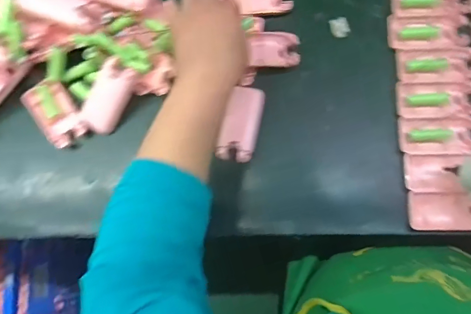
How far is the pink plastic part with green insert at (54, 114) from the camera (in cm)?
48.3
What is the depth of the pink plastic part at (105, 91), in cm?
46.2
